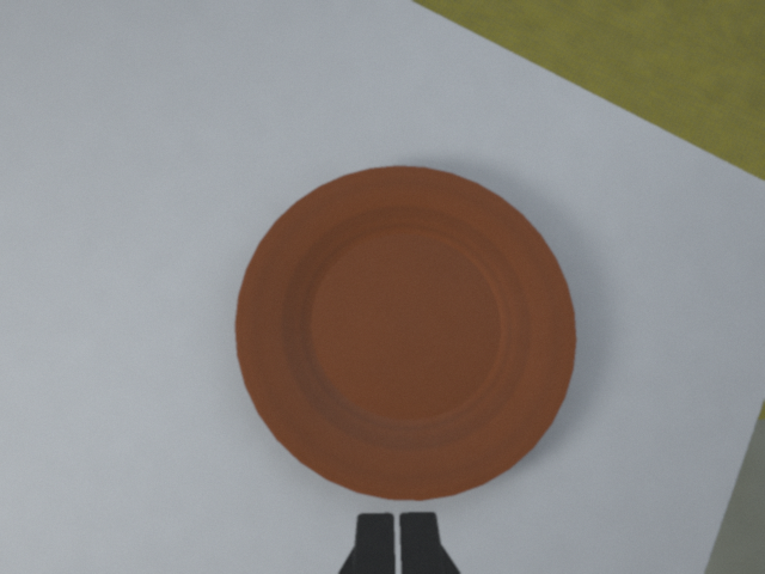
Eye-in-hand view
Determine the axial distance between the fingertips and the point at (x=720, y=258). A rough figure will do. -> 31 cm
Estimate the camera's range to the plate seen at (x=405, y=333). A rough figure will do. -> 38 cm
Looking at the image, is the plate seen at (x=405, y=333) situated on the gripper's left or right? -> right
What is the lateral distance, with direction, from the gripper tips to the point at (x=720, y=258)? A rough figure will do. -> 24 cm to the right
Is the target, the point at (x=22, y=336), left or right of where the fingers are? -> left
